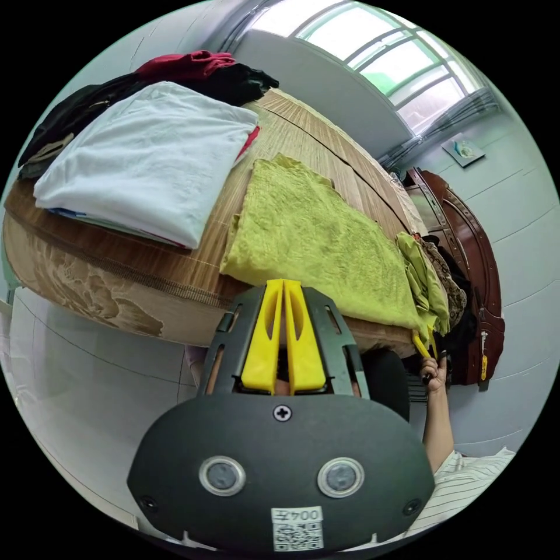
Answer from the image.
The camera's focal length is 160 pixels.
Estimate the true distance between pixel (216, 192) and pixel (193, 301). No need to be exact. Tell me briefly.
The distance from pixel (216, 192) to pixel (193, 301) is 6 inches.
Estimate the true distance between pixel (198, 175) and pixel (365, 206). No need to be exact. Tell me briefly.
The distance from pixel (198, 175) to pixel (365, 206) is 26 inches.
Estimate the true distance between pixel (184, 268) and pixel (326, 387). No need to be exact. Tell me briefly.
The distance from pixel (184, 268) to pixel (326, 387) is 8 inches.
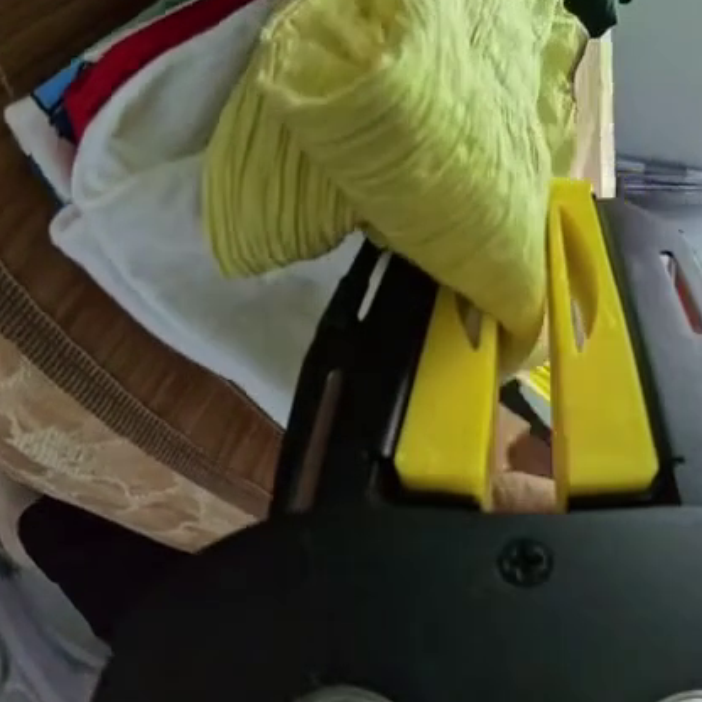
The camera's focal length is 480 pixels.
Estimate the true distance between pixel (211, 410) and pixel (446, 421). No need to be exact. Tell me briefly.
The distance from pixel (211, 410) to pixel (446, 421) is 10 inches.
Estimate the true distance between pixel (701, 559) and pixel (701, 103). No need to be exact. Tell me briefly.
The distance from pixel (701, 559) to pixel (701, 103) is 117 inches.
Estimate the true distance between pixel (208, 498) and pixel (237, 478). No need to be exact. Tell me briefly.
The distance from pixel (208, 498) to pixel (237, 478) is 1 inch.
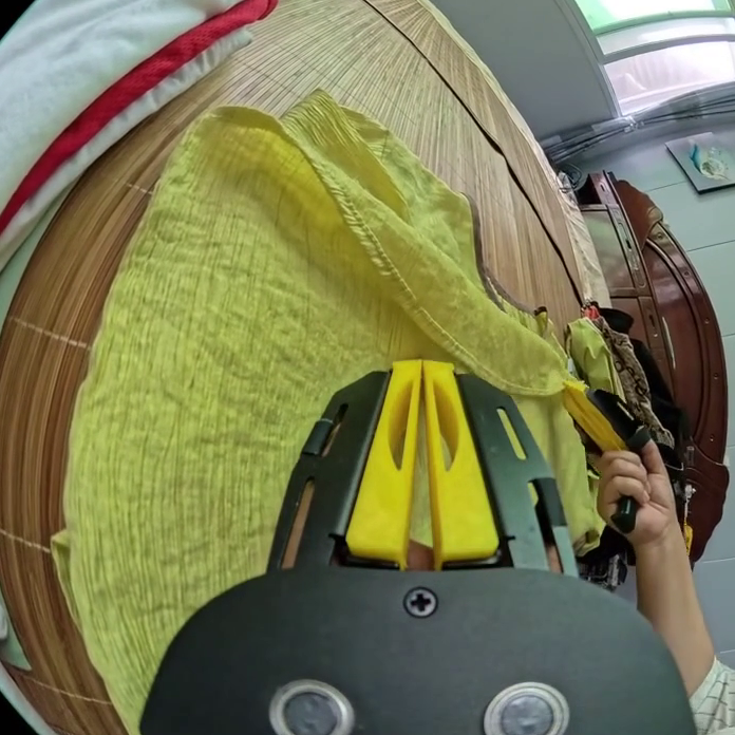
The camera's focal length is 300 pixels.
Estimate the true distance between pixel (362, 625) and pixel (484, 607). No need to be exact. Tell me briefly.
The distance from pixel (362, 625) to pixel (484, 607) is 1 inch.
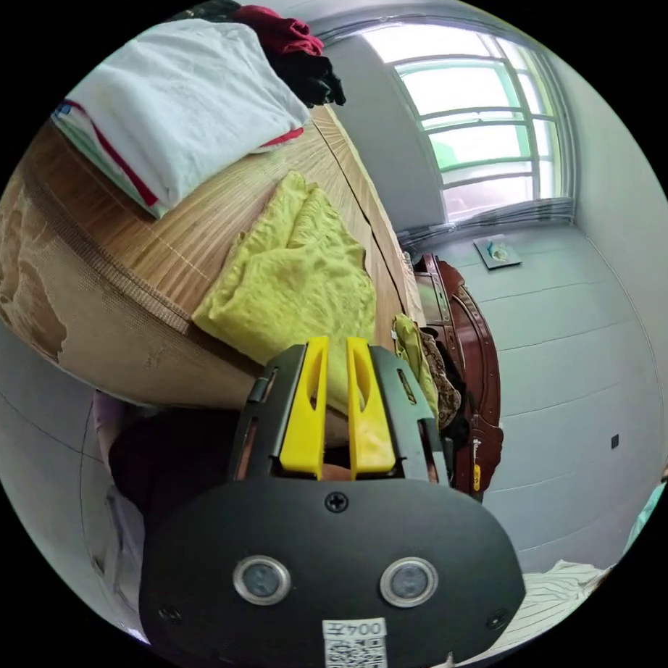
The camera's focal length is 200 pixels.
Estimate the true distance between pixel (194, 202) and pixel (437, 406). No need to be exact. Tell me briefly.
The distance from pixel (194, 202) to pixel (437, 406) is 43 inches.
